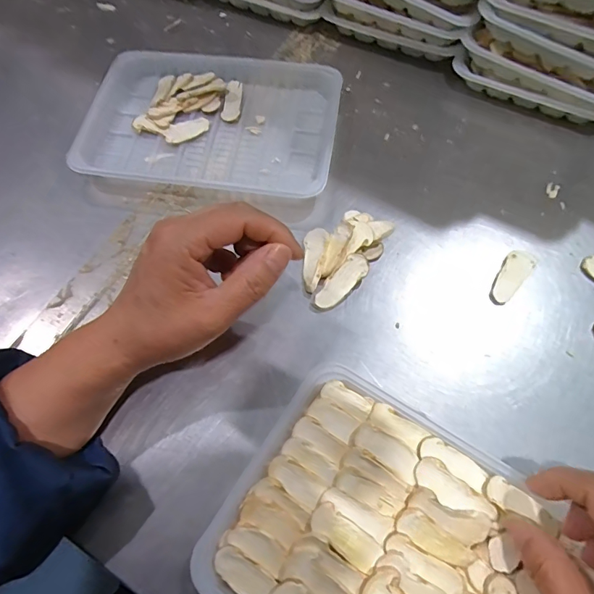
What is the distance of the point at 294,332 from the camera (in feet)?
1.093

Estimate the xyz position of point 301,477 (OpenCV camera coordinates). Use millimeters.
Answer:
(3, 114, 269)

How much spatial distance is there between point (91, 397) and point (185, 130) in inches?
10.50

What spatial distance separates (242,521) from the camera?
0.845 feet

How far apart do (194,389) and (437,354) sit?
0.611 ft

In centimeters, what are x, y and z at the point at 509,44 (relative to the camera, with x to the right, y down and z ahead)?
(19.6, -23.2, 39.1)

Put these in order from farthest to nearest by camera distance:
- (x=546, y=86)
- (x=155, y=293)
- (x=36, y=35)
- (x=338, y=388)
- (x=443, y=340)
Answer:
(x=36, y=35) > (x=546, y=86) > (x=443, y=340) > (x=338, y=388) > (x=155, y=293)

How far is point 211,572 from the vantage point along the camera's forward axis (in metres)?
0.252

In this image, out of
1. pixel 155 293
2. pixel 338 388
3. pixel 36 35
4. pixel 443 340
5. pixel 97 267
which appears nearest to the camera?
pixel 155 293

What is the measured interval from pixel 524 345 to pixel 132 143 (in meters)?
0.390

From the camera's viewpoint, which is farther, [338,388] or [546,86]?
[546,86]

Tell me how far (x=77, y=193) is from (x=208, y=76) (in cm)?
17.7

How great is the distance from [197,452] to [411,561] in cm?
15.3

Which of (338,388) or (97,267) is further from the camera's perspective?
(97,267)

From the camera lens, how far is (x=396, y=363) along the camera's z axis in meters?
0.323

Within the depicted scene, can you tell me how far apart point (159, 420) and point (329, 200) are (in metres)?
0.234

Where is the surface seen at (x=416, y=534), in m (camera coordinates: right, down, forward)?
(0.071, 0.141, 0.253)

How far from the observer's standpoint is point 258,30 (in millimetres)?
483

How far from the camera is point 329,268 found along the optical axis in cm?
34.1

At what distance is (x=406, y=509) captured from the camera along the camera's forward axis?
258mm

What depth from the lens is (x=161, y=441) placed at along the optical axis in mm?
302

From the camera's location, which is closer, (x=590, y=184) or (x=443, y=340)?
(x=443, y=340)

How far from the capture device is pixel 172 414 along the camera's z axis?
1.016 ft
